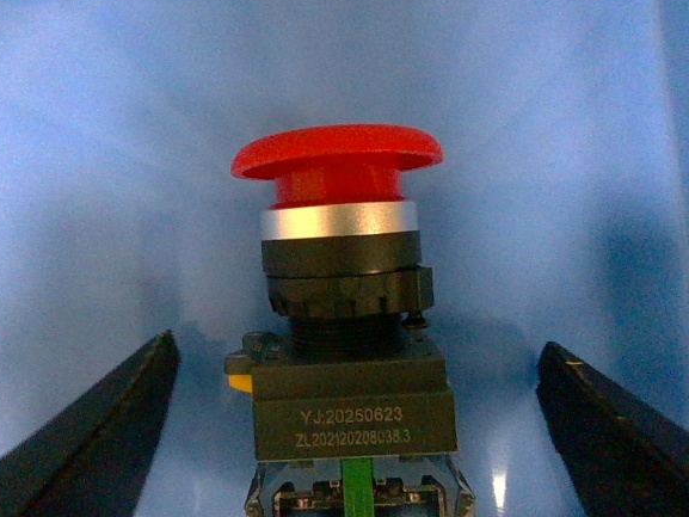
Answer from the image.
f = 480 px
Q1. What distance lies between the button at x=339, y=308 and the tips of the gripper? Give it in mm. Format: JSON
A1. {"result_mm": 27}

